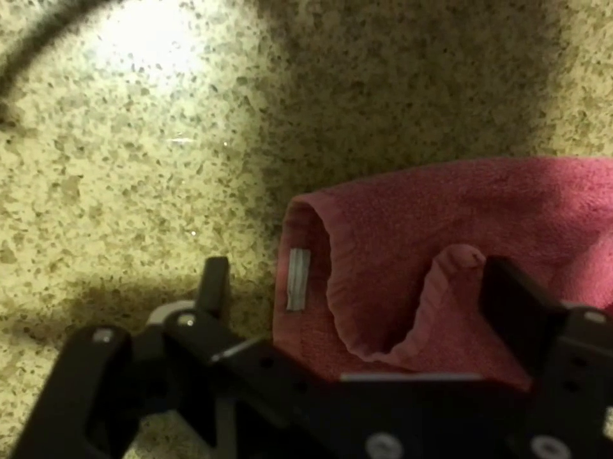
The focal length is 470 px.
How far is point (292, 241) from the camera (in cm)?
21.4
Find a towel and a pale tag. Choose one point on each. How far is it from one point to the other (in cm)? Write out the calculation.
Towel: at (505, 197), depth ≈ 22.6 cm
Pale tag: at (298, 279), depth ≈ 21.6 cm
Gap across the image ≈ 10.7 cm
Depth gap = 22.6 - 21.6 = 1.0 cm
Straight-line distance = sqrt(gap across the image^2 + depth gap^2) = sqrt(10.7^2 + 1.0^2) = 10.7 cm
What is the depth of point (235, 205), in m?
0.210
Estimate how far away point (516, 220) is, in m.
0.232
